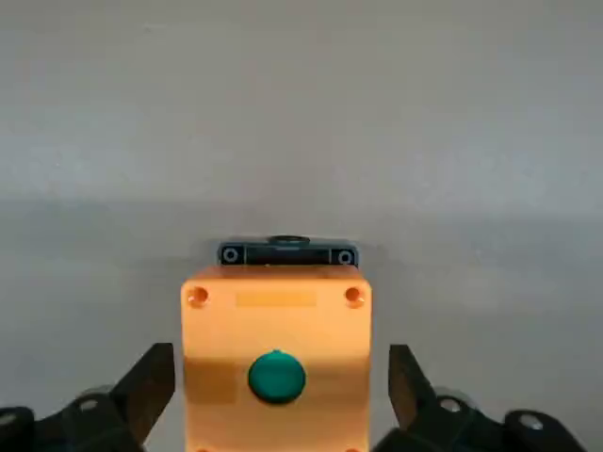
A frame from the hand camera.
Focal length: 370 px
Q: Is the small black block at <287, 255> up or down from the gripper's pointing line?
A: Up
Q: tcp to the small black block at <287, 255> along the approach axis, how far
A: ~2.9 cm
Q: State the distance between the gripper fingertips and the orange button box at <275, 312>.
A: ~3.3 cm
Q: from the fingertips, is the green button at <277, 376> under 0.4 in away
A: Nope
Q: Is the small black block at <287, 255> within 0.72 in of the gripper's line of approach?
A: Nope
